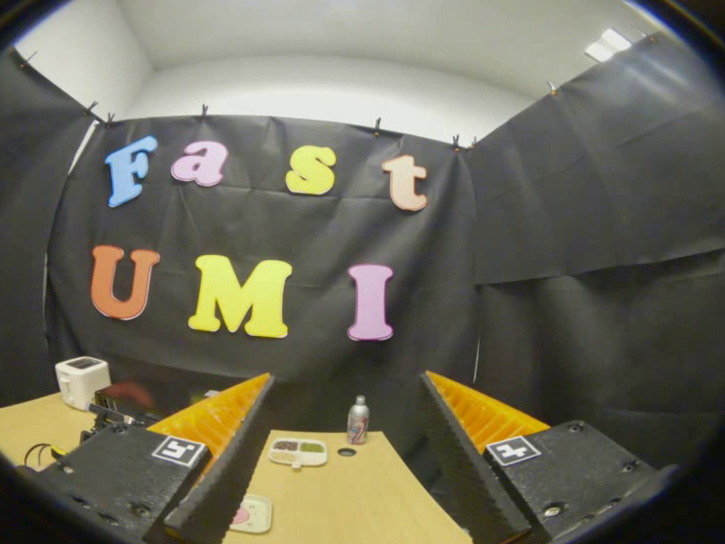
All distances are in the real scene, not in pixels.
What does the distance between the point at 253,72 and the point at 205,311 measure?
152.5 centimetres

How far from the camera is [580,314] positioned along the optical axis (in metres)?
0.62

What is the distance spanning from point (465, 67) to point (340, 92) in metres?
1.35

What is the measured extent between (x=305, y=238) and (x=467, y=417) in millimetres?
966

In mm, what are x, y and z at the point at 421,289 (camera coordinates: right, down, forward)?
(225, 76, 1074)

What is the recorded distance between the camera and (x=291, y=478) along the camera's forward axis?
20.33 inches

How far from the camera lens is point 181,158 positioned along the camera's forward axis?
908 millimetres

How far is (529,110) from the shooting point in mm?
800

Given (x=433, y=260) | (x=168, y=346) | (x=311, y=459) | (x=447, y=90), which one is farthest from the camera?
(x=447, y=90)

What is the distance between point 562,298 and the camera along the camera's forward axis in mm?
692

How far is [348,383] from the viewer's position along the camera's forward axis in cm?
95.7

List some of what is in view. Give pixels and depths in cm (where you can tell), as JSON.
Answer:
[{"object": "bottle", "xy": [357, 420], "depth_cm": 75.8}, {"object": "small dish", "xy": [297, 451], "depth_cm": 65.7}, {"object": "pink food", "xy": [244, 514]}]

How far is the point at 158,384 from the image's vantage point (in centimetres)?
76.9

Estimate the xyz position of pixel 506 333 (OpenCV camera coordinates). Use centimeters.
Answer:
(50.8, 24.7, 90.4)

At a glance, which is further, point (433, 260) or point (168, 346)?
point (433, 260)

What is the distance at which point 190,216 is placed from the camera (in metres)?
0.91

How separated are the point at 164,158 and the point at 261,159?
16.87 inches
